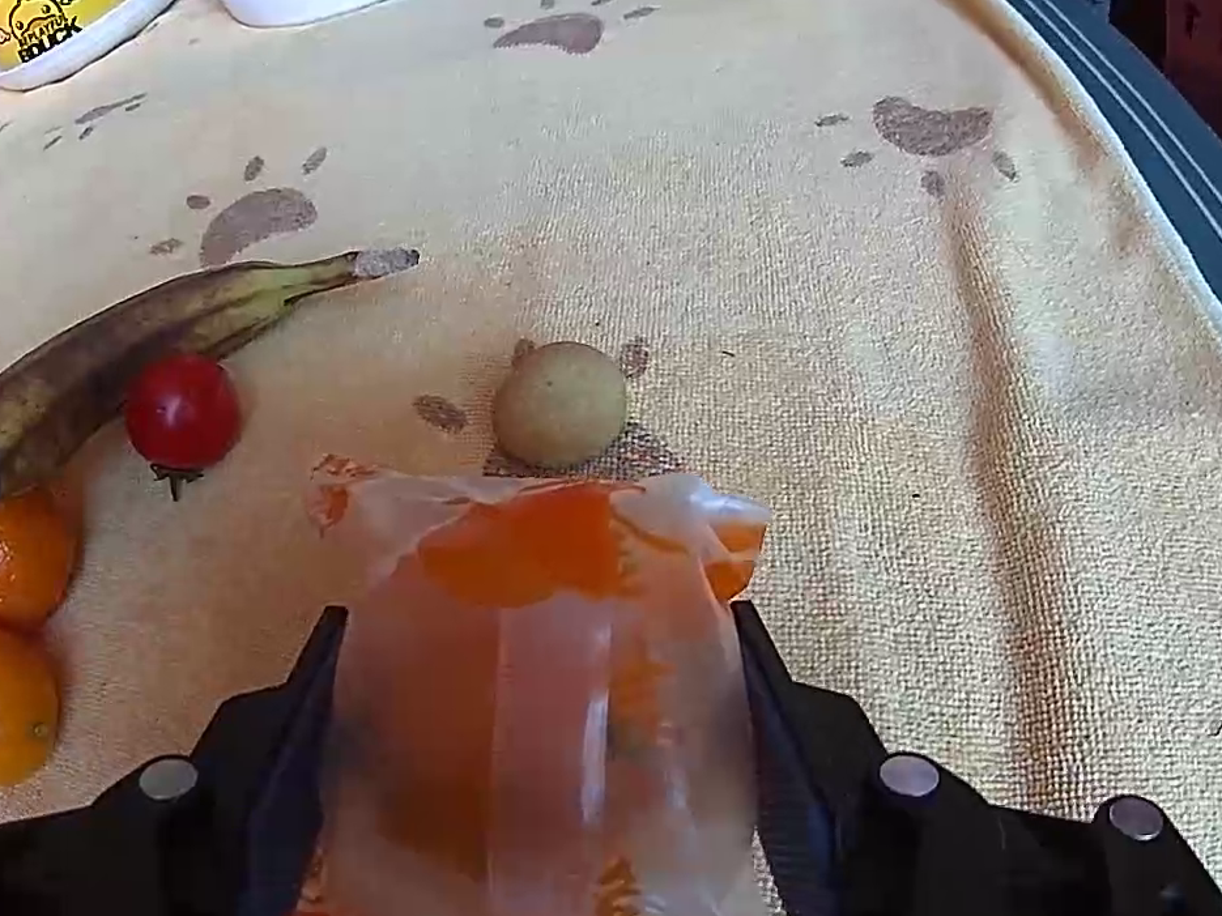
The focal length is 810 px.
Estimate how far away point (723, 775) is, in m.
0.090
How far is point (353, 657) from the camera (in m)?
0.100
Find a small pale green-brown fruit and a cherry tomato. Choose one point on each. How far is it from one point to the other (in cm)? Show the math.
Small pale green-brown fruit: pixel (560, 404), depth ~ 16.1 cm
Cherry tomato: pixel (183, 410), depth ~ 17.8 cm
Difference across the image ~ 8.8 cm
Depth difference = 17.8 - 16.1 = 1.7 cm
Straight-line distance = sqrt(difference across the image**2 + depth difference**2) = sqrt(8.8**2 + 1.7**2) = 9.0 cm
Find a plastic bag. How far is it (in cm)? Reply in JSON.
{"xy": [546, 731], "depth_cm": 8.9}
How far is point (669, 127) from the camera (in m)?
0.252
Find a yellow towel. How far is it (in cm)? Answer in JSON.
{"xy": [808, 286], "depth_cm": 19.6}
